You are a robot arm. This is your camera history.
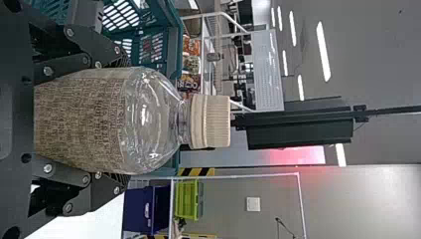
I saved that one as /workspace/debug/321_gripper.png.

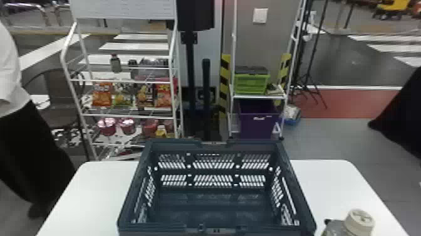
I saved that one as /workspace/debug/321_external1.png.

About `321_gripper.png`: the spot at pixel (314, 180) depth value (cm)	202
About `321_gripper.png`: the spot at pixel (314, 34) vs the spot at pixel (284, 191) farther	spot at pixel (314, 34)
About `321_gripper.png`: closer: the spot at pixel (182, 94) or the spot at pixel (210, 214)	spot at pixel (182, 94)
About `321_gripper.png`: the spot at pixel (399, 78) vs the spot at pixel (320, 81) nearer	spot at pixel (399, 78)
